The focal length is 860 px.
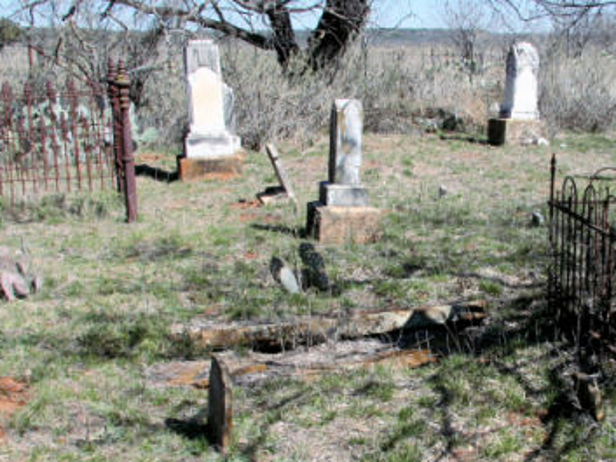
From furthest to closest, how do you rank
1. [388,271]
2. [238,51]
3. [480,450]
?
[238,51] > [388,271] > [480,450]

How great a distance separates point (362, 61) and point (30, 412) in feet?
41.1

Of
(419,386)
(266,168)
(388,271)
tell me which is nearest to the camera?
(419,386)

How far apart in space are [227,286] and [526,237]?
8.89ft

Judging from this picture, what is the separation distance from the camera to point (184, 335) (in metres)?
5.32

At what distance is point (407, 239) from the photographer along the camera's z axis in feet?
24.8

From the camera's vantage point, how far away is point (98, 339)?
5.36 metres

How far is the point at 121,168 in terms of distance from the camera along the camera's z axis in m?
9.60

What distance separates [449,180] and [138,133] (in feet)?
18.4

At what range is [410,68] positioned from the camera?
706 inches

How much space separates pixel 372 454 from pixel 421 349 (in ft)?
4.21

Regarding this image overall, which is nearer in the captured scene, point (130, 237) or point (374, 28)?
point (130, 237)

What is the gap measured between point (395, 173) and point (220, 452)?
25.8 feet

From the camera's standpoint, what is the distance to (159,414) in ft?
14.3

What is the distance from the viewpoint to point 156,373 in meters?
4.89

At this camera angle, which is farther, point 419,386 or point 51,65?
point 51,65

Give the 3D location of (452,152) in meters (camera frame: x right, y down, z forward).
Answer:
(2.26, -1.23, 13.32)

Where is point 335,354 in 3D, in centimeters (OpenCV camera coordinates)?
(17, 73, 515)

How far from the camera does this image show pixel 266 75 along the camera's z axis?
1469 cm

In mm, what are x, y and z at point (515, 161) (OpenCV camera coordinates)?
(3025, -1024, 12331)

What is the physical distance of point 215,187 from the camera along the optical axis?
10715mm

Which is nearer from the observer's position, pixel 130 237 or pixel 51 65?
pixel 130 237

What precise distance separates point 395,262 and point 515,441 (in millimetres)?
3138
